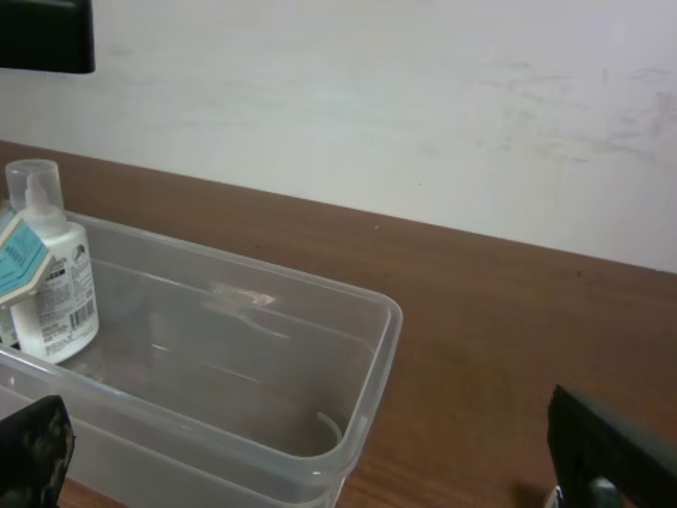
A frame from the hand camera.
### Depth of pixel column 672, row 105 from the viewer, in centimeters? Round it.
around 50 cm

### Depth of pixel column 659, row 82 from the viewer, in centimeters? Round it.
around 50 cm

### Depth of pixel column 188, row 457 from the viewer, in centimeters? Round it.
around 19 cm

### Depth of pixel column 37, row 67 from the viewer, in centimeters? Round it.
around 14 cm

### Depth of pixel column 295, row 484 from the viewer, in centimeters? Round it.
around 18 cm

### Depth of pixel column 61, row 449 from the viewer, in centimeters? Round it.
around 9 cm

